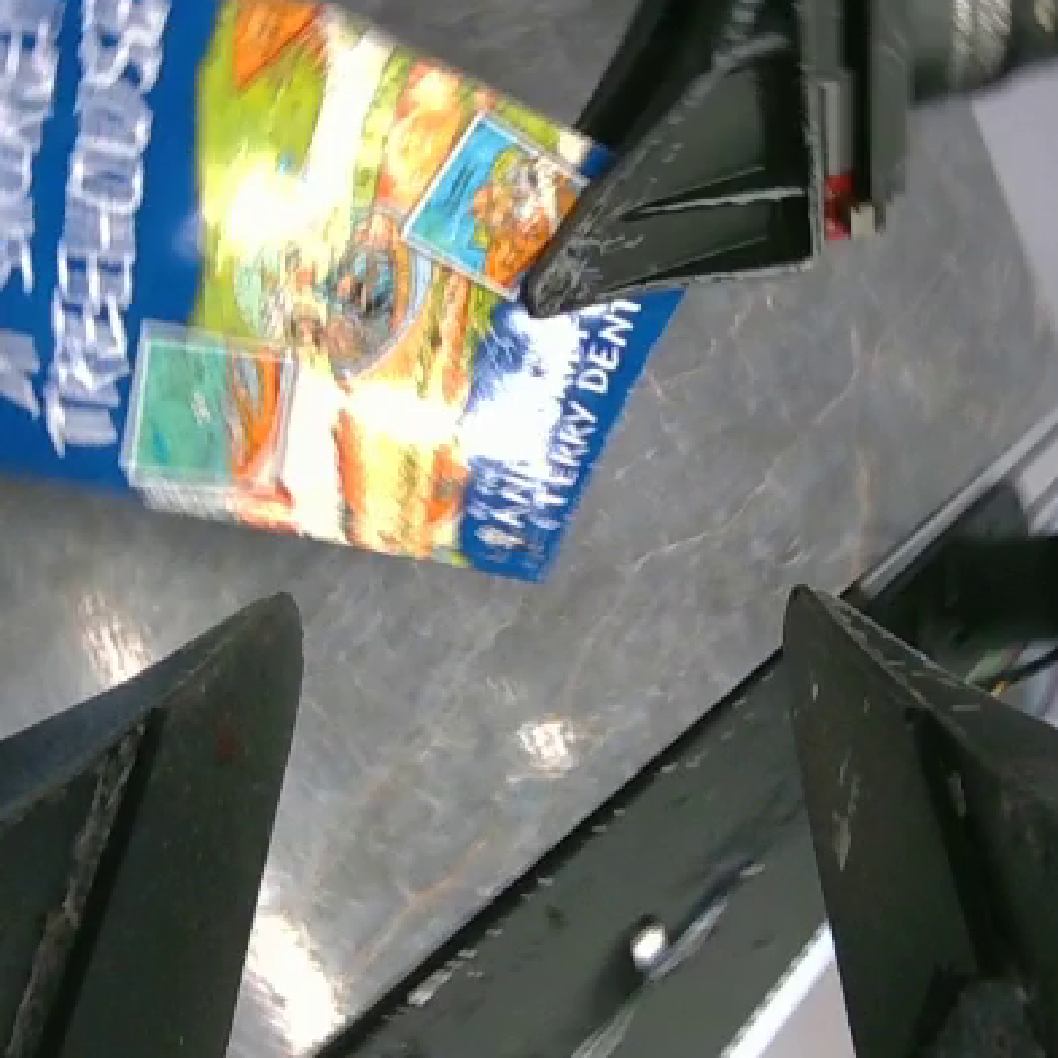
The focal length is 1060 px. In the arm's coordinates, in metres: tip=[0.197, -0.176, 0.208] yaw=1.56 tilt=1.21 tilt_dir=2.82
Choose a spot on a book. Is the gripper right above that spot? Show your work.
Book: pixel (211, 235)
Where the gripper would land: (103, 668)
Offset right in the image ≈ -0.010 m (measured parallel to the ground, though from here the point appears right of the landing spot)
Offset up in the image ≈ 0.100 m
Image right, in the arm's axes = (cos(yaw), sin(yaw)) = (cos(1.56), sin(1.56)) = (0.011, 1.000)
Image up, in the arm's axes = (-sin(yaw), cos(yaw)) = (-1.000, 0.011)
Move = offset right · image right + offset up · image up = -0.010 · (0.011, 1.000) + 0.100 · (-1.000, 0.011) = (-0.100, -0.009) m
New position = tip + move = (0.197, -0.176) + (-0.100, -0.009) = (0.097, -0.185) m
Length of the move = √((-0.100)² + (-0.009)²) = 0.100 m
Lined up (within 0.02 m)? 0.100 ≥ 0.02, so no
